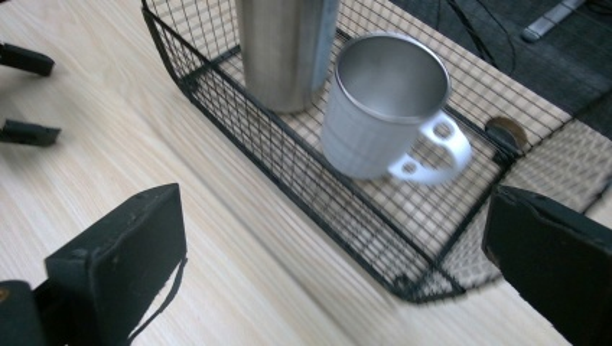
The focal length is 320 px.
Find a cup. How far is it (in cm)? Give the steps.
Position in the image: (390, 92)
Edge pixels: (393, 175), (405, 36)
Apparent size = sqrt((405 - 393)**2 + (175 - 36)**2) = 140 px
Real size ~ 11.2 cm
Depth = focal length * real size / apparent size = 320 * 11.2 / 140 = 25.6 cm
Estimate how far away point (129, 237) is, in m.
0.063
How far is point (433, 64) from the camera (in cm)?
23.8
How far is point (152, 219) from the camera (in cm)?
7.1
